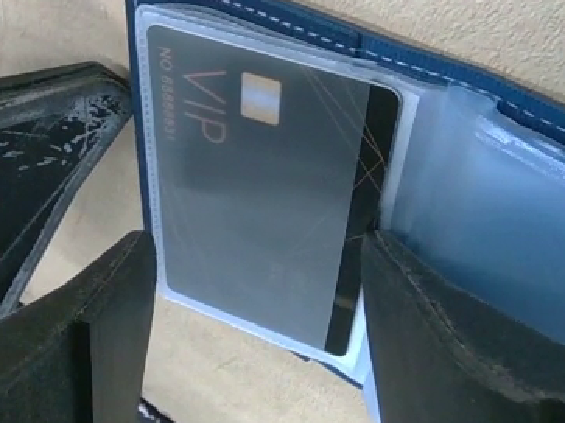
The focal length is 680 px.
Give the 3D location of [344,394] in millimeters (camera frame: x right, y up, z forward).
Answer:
(18, -53, 199)

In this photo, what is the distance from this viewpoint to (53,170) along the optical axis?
16.7cm

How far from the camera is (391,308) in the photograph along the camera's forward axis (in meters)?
0.116

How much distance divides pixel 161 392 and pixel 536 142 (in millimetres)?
211

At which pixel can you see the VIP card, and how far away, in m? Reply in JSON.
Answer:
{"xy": [260, 178], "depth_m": 0.147}

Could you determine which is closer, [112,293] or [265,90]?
[112,293]

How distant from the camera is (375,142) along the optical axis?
0.127 metres

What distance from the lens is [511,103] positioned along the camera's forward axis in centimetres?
11.2

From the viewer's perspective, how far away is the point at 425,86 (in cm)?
11.7

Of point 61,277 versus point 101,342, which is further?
point 61,277

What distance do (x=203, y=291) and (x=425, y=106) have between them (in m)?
0.093

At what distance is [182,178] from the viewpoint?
0.161m

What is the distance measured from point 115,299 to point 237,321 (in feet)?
0.273

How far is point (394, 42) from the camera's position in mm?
121

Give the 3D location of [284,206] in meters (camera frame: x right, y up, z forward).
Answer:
(0.000, 0.001, 0.149)

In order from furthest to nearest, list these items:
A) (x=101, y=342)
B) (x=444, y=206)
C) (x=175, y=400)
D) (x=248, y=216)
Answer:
(x=175, y=400) → (x=248, y=216) → (x=444, y=206) → (x=101, y=342)

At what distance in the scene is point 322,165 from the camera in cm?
13.7

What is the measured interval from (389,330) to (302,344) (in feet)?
0.209
